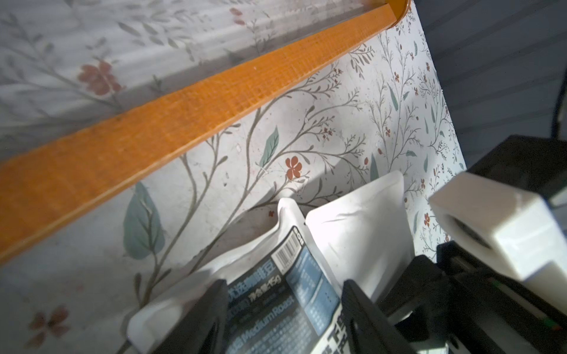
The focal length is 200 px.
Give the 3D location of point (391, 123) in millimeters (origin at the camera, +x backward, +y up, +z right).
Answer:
(-240, 60, 131)

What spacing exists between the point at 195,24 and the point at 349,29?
4.66 inches

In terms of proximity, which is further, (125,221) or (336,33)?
(336,33)

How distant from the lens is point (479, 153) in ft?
1.485

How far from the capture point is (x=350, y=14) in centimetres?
20.3

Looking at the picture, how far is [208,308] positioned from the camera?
7.4 cm

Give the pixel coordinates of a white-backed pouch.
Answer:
(358, 220)

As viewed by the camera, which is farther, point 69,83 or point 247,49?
point 247,49

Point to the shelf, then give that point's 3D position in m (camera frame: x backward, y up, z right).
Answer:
(184, 116), at (-0.078, 0.022, -0.038)

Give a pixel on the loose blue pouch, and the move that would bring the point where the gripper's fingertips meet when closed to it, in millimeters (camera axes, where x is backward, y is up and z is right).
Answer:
(276, 309), offset (-12, -17, -3)

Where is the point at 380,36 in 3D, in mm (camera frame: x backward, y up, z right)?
(-249, 165, 123)

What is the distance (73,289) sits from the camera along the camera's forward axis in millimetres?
71

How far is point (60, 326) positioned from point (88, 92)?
3.17 inches

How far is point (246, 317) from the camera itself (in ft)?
0.328

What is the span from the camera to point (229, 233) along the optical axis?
0.353 ft

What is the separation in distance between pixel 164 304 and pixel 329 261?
101 millimetres

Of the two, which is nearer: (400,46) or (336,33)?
(336,33)

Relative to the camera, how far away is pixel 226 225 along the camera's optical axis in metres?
0.107

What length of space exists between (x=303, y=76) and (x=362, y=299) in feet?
0.368

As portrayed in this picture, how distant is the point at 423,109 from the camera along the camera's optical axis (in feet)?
1.022
